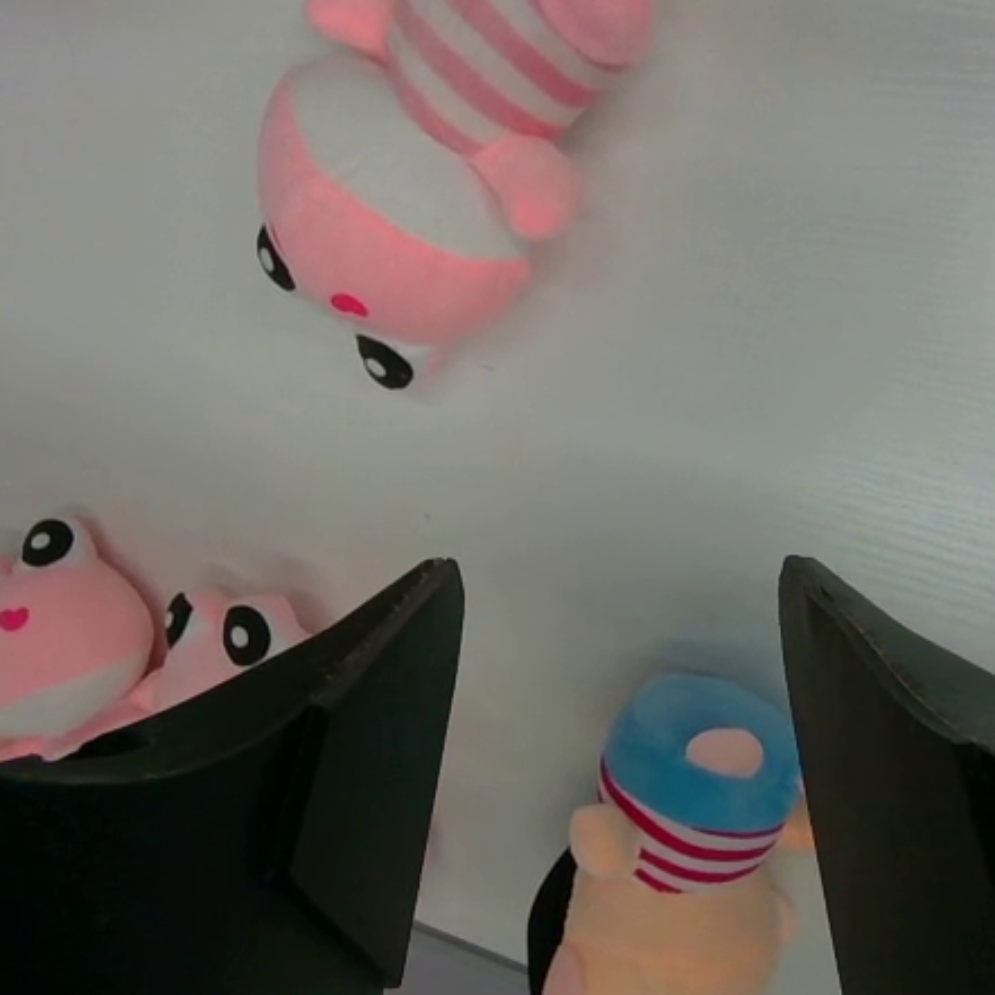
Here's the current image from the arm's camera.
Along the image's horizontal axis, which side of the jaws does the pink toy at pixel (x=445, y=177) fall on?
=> left
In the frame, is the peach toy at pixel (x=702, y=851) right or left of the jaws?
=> right
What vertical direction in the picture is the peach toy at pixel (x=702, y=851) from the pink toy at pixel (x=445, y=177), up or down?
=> down
